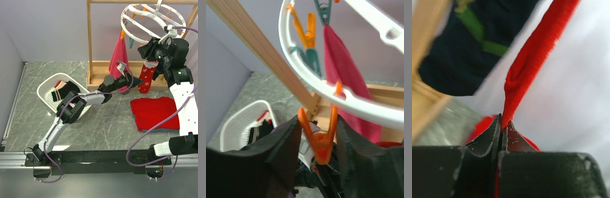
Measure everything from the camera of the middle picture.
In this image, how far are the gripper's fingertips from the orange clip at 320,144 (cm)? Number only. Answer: 2.4
